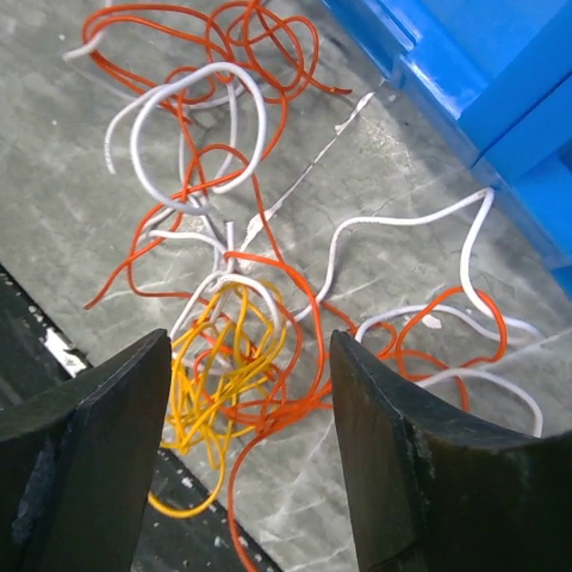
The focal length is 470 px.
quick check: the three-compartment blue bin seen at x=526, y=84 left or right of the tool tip right
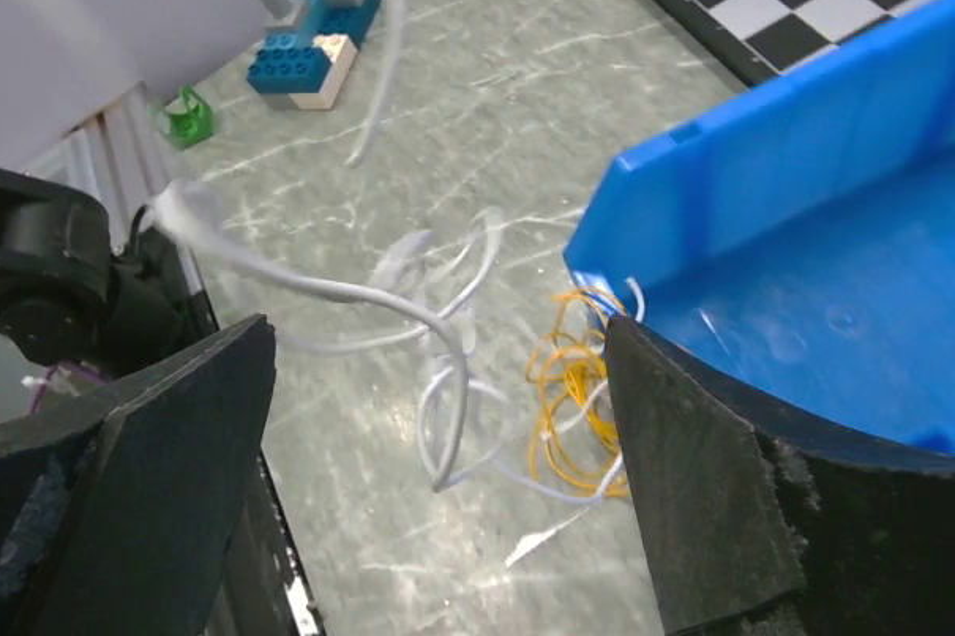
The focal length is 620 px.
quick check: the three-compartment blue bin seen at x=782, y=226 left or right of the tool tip right
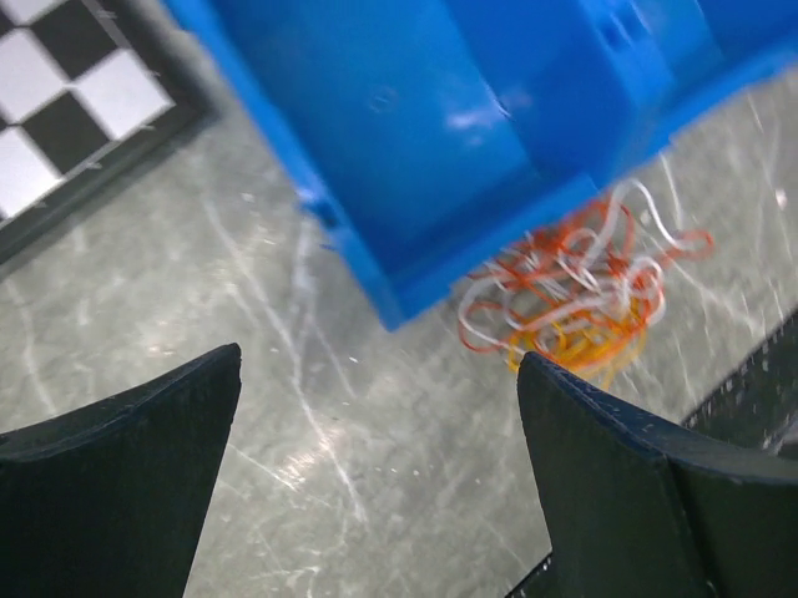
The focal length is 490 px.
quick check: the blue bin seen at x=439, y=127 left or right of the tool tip right
